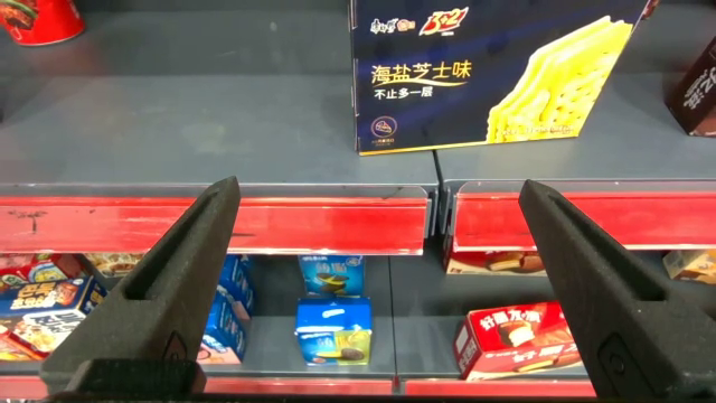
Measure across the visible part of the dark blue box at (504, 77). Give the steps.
Actual size ≈ 16.0 cm
Opposite edges: (354, 77), (608, 77)
Size in the image = 608 - 354 = 254 px
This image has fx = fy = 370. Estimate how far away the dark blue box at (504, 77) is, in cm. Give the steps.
Depth = focal length · actual size / size in the image = 370 · 16.0 / 254 = 23.3 cm
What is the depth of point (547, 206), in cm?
10.7
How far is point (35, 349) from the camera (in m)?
0.520
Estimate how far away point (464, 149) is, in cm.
25.8
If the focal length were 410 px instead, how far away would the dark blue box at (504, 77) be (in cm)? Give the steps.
Depth = focal length · actual size / size in the image = 410 · 16.0 / 254 = 25.8 cm
